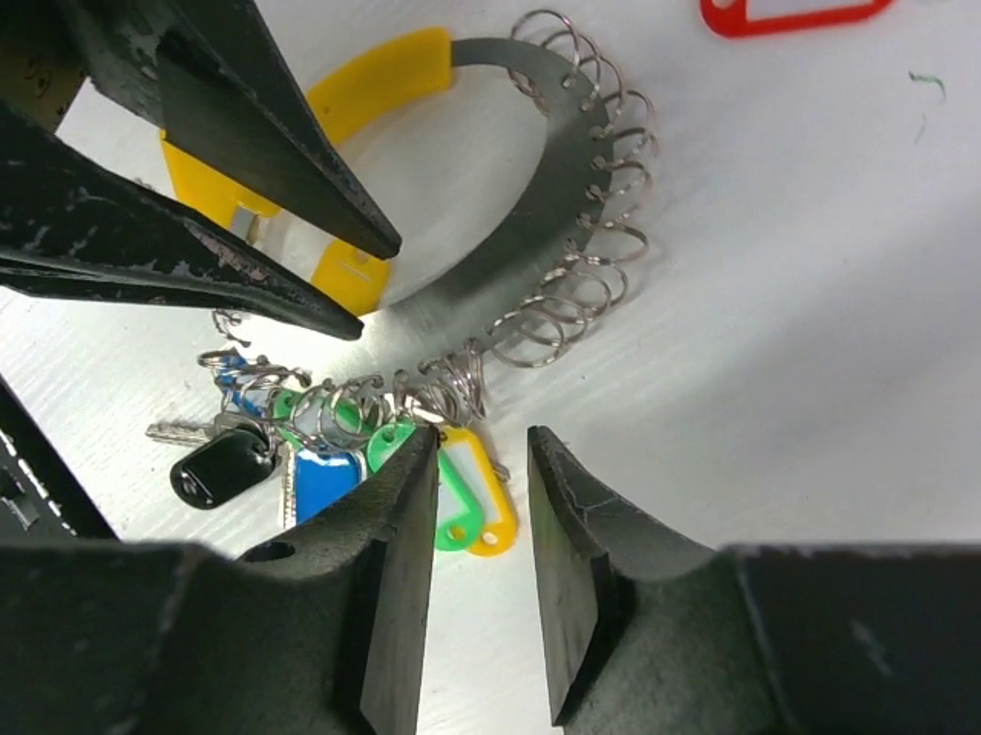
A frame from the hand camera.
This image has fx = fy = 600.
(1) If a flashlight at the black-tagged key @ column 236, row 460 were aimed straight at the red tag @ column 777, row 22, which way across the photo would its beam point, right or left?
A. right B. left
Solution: A. right
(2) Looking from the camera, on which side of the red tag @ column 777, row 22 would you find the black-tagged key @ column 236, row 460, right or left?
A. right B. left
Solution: B. left
